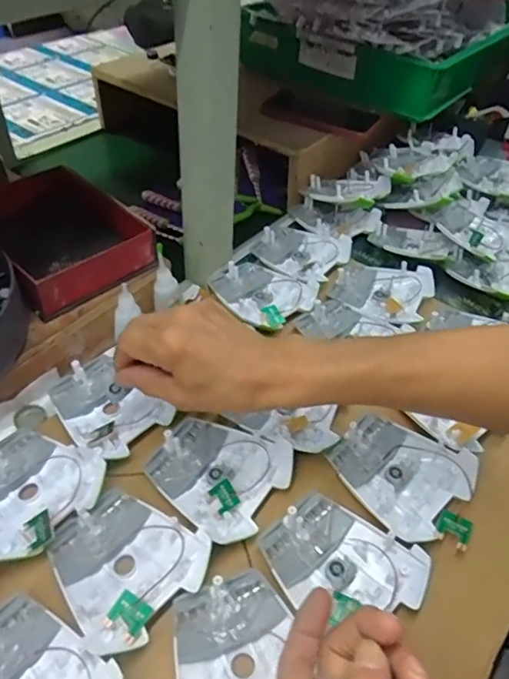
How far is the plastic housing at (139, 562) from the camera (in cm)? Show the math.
Edges: (206, 533), (90, 651)
Real size: about 12.1 cm
Size in the image = sqrt((206 - 90)^2 + (651 - 533)^2) = 165 px
Focal length: about 530 px
Distance = focal length * real size / size in the image = 530 * 12.1 / 165 = 38.9 cm
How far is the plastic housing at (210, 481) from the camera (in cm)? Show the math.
Edges: (150, 458), (257, 532)
Real size: about 10.9 cm
Size in the image = sqrt((257 - 150)^2 + (532 - 458)^2) = 130 px
Distance = focal length * real size / size in the image = 530 * 10.9 / 130 = 44.4 cm
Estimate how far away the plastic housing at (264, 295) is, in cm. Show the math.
Edges: (212, 276), (311, 309)
Real size: about 11.9 cm
Size in the image = sqrt((311 - 212)^2 + (309 - 276)^2) = 104 px
Distance = focal length * real size / size in the image = 530 * 11.9 / 104 = 60.6 cm
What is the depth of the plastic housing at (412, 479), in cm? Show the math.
Edges: (361, 417), (469, 501)
Real size: about 11.6 cm
Size in the image = sqrt((469 - 361)^2 + (501 - 417)^2) = 137 px
Distance = focal length * real size / size in the image = 530 * 11.6 / 137 = 44.9 cm
